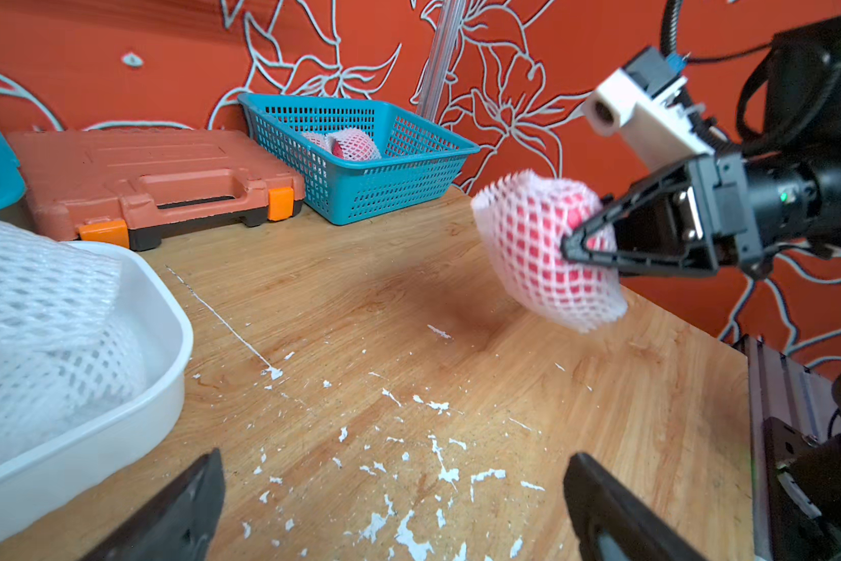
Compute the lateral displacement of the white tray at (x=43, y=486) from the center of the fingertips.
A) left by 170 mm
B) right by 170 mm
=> A
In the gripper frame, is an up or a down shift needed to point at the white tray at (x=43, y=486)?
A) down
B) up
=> A
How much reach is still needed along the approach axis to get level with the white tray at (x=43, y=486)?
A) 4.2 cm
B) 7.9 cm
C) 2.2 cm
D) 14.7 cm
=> A
